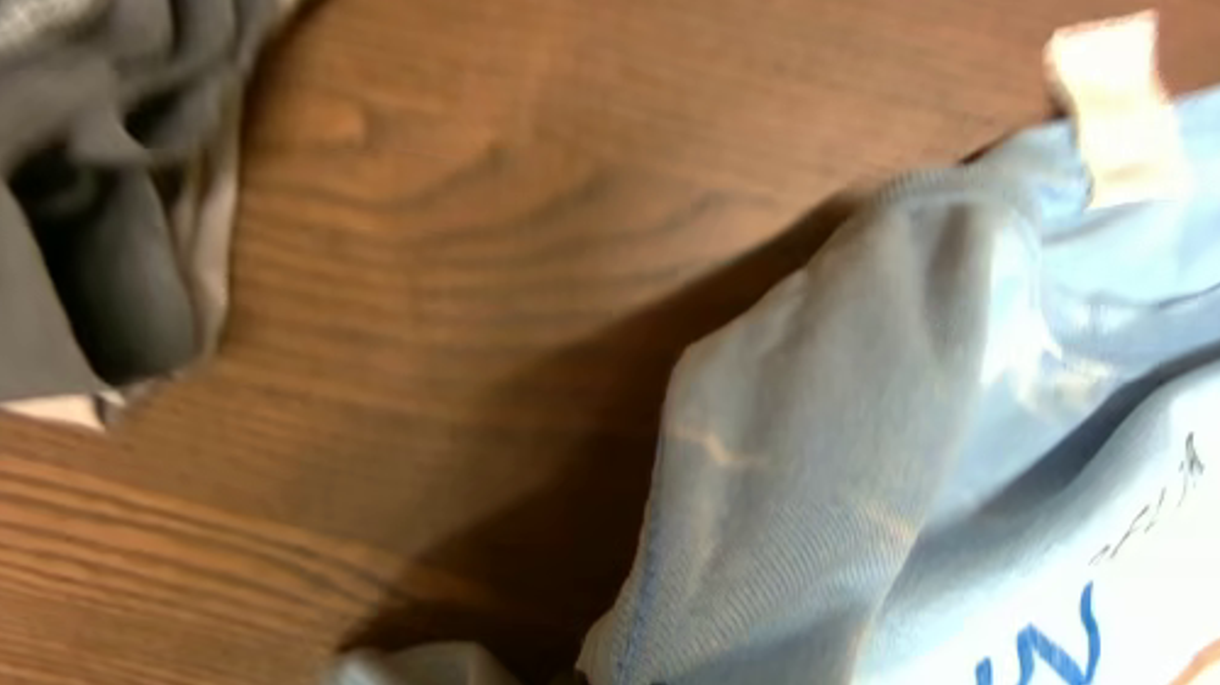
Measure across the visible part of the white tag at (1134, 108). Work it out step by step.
Actual span: about 2.5 cm
Edge pixels: (1077, 121), (1170, 101)
Span in the image = sqrt((1170 - 1077)^2 + (121 - 101)^2) = 95 px
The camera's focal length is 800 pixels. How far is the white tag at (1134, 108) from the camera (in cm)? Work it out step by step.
Distance from the camera = focal length * actual span / span in the image = 800 * 2.5 / 95 = 21.1 cm
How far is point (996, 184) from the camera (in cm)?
21.3
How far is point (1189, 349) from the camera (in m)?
0.220
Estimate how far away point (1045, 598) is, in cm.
22.7
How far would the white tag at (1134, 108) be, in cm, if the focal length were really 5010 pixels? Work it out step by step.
Distance from the camera = focal length * actual span / span in the image = 5010 * 2.5 / 95 = 131.8 cm
